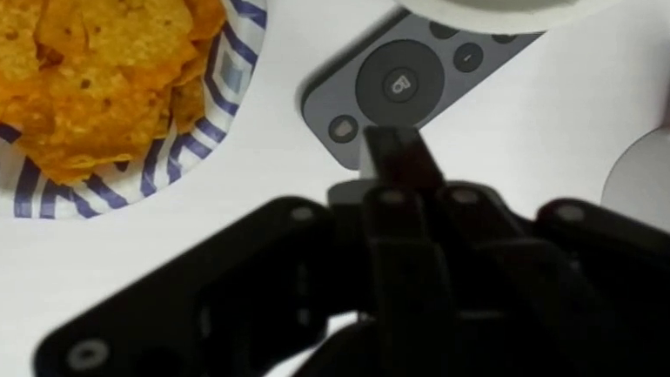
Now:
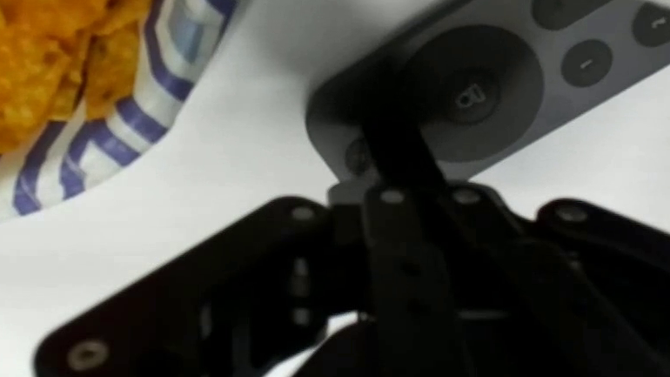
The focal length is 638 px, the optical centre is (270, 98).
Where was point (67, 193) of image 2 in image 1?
[171, 179]
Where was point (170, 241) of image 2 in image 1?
[222, 218]
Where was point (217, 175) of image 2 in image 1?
[249, 169]
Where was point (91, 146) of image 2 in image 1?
[184, 149]
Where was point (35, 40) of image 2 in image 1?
[142, 93]
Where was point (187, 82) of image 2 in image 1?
[236, 104]
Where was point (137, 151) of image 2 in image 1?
[210, 148]
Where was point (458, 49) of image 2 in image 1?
[386, 68]
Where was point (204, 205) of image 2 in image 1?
[243, 190]
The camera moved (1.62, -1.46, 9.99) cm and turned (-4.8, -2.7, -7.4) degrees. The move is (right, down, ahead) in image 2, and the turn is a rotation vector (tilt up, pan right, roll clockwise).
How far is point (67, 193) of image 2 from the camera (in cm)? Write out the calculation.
Match in image 1: (171, 179)
Lens distortion: small
Corrected for the turn = (171, 179) rotated by (4.8, 2.7, 7.4) degrees = (196, 114)
Shift in x = 196 − 67 = 129 px
Pixels from centre = 196 − 270 = -74 px
Depth = (focal length × move right − pixels from centre × move ahead) / shift = (638 × 1.62 − (-74) × 9.99) / 129 = (1033.56 − (-739.26)) / 129 = 1772.82 / 129 = 13.7 cm
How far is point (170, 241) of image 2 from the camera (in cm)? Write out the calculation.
Match in image 1: (222, 218)
Lens distortion: small
Corrected for the turn = (222, 218) rotated by (4.8, 2.7, 7.4) degrees = (241, 158)
Shift in y = 158 − 241 = -83 px
Pixels from centre = 158 − 98 = 60 px
Depth = (focal length × move down − pixels from centre × move ahead) / shift = (638 × (-1.46) − 60 × 9.99) / (-83) = (-931.48 − 599.4) / (-83) = -1530.88 / (-83) = 18.4 cm
